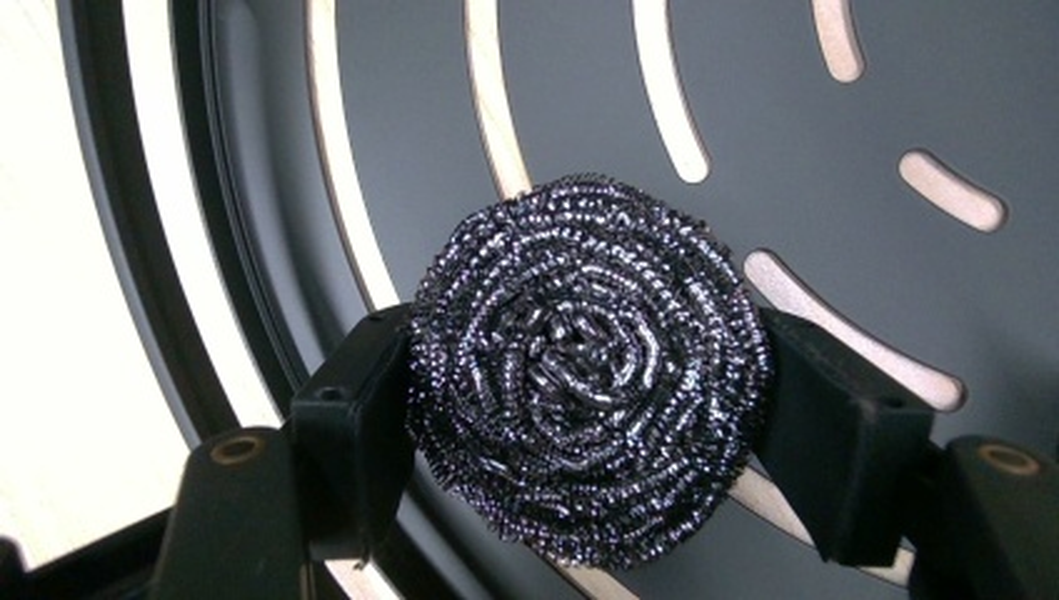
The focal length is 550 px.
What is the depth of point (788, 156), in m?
0.126
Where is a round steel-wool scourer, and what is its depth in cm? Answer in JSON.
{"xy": [593, 361], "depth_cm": 7.8}
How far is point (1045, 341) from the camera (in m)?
0.121
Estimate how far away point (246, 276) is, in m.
0.136
